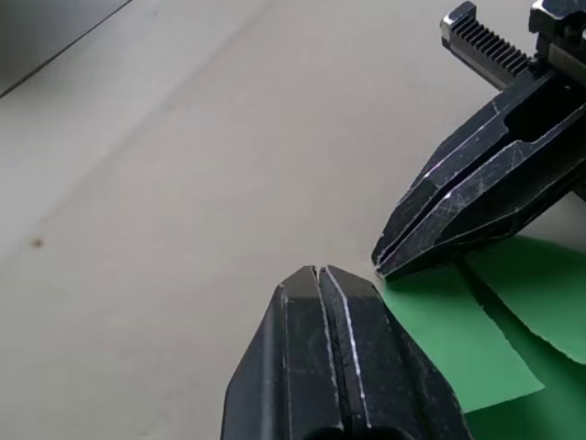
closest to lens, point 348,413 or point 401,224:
Point 348,413.
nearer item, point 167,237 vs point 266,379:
Point 266,379.
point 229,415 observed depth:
63 mm.
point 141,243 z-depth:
156 mm.
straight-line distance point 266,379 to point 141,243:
103 mm.
